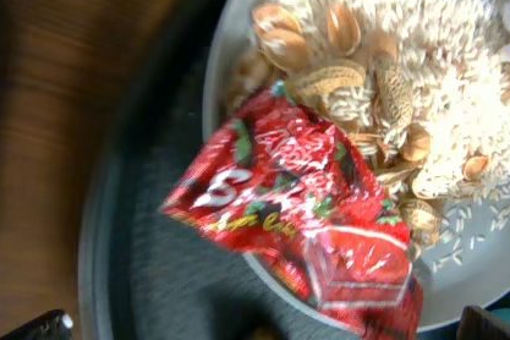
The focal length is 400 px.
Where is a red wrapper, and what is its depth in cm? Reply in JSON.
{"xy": [279, 195], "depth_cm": 13.5}
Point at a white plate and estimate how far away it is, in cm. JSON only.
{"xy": [506, 256], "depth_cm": 19.5}
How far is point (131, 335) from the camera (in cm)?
16.5
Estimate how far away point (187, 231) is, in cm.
16.6
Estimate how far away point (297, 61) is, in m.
0.152
